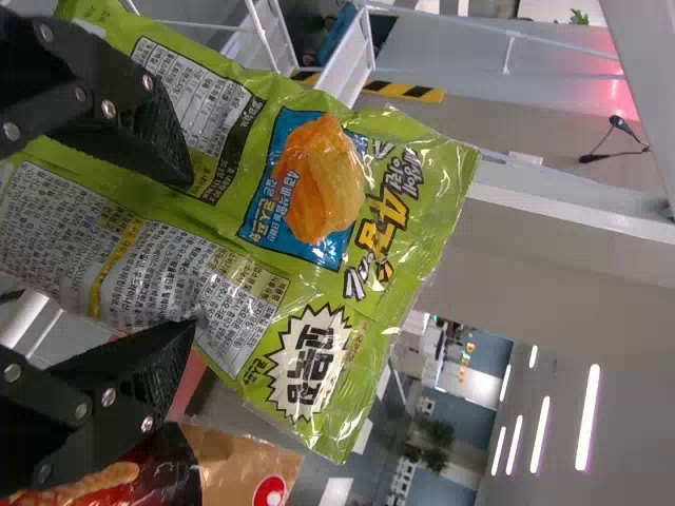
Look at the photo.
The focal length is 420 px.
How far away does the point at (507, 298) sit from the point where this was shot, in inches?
62.3in
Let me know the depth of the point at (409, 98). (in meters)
1.762m
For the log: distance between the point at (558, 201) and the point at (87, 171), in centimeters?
21.5cm
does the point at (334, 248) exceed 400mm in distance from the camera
No
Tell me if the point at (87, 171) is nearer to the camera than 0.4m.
Yes
